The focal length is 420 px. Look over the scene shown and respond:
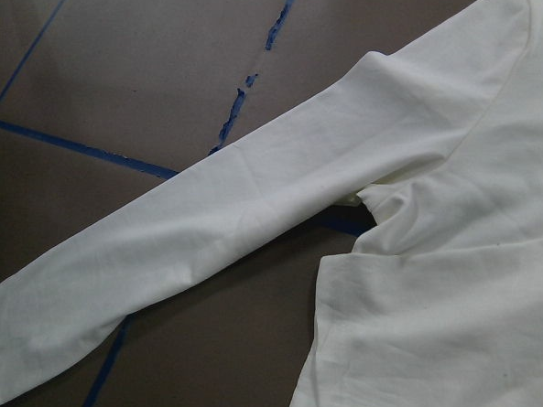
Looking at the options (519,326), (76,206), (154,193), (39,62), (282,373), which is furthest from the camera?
(39,62)

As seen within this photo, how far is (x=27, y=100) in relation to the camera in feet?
1.799

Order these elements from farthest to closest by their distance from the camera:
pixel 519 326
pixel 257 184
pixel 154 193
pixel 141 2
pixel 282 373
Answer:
pixel 141 2, pixel 154 193, pixel 257 184, pixel 282 373, pixel 519 326

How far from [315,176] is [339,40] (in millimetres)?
131

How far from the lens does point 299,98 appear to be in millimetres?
360

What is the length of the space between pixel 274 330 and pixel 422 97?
19.8 centimetres

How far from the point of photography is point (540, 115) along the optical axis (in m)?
0.272

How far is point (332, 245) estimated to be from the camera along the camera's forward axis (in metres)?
0.296

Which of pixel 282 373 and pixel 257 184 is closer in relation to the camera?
pixel 282 373

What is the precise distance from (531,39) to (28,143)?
51.9 centimetres

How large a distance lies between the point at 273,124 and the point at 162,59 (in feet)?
0.596

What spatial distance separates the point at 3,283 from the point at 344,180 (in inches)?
13.93

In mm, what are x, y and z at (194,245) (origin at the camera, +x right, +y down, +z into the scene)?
(-62, 34, 339)

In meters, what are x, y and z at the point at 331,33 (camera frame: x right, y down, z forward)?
(0.053, -0.150, 0.374)

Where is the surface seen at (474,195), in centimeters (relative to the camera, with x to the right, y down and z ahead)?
(12.8, -0.5, 26.9)

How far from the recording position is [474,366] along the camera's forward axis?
233 millimetres

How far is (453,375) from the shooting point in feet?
0.771

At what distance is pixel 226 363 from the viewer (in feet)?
0.958

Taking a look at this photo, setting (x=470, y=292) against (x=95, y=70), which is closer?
(x=470, y=292)

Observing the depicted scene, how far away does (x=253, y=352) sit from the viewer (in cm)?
28.7

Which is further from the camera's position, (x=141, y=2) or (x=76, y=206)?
(x=141, y=2)

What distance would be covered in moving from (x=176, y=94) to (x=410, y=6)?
23.1 cm

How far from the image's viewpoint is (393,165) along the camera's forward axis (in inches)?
11.78
